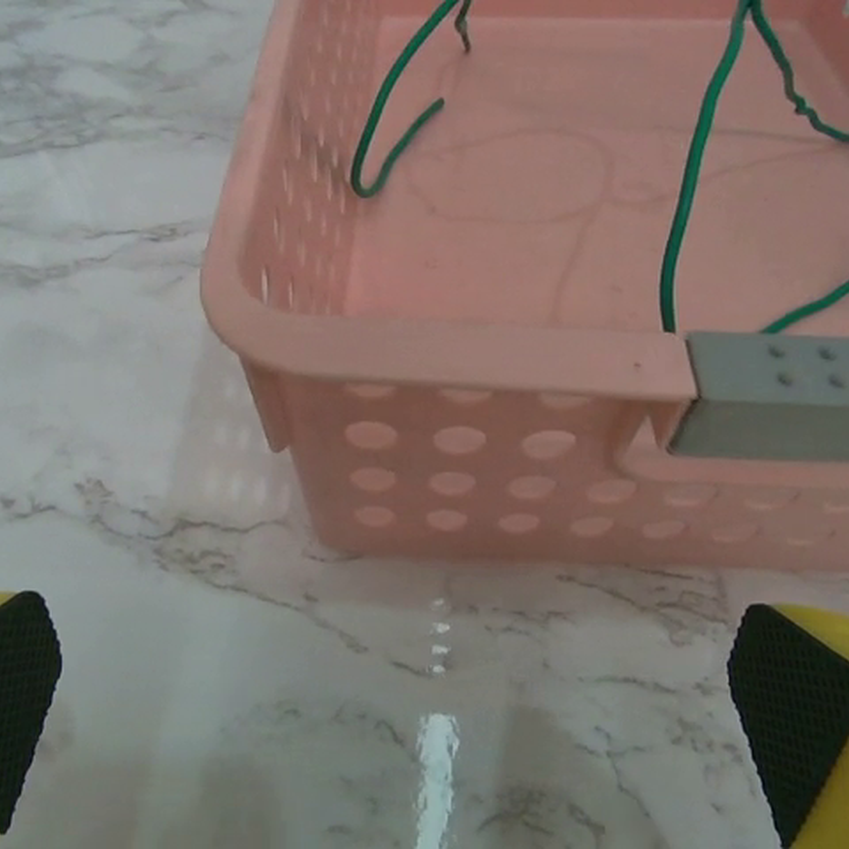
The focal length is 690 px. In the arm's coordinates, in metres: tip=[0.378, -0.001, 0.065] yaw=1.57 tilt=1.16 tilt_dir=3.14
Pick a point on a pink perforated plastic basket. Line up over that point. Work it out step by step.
Pink perforated plastic basket: at (443, 469)
Where the gripper would land: (394, 736)
Offset right in the picture ≈ 0.008 m
Offset up in the picture ≈ 0.030 m
Picture right, in the arm's axes = (cos(yaw), sin(yaw)) = (cos(1.57), sin(1.57)) = (0.001, 1.000)
Picture up, in the arm's axes = (-sin(yaw), cos(yaw)) = (-1.000, 0.001)
Move = offset right × picture right + offset up × picture up = 0.008 × (0.001, 1.000) + 0.030 × (-1.000, 0.001) = (-0.030, 0.008) m
Goal = tip + move = (0.378, -0.001) + (-0.030, 0.008) = (0.348, 0.007) m
Distance to move = √((-0.030)² + 0.008²) = 0.031 m
Lined up already (within 0.02 m)? 0.031 ≥ 0.02, so no
